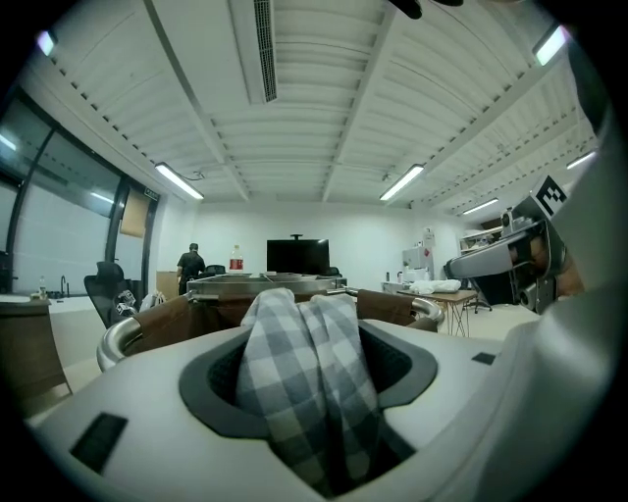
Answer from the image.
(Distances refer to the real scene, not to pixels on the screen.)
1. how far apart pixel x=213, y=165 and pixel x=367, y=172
2.78 m.
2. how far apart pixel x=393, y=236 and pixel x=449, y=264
2.02 m.
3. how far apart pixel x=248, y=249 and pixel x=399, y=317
3.20 m.
